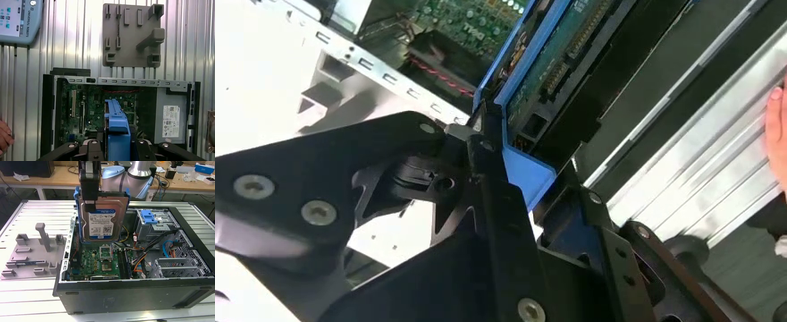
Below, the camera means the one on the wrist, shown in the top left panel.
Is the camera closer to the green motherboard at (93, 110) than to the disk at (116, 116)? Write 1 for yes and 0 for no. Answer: 0
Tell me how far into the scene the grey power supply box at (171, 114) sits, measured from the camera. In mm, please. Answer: 324
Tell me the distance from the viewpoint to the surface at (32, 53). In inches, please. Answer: 17.4
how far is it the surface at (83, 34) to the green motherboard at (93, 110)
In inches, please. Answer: 10.4
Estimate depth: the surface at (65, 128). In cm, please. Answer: 43.3
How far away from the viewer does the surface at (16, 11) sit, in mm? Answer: 404
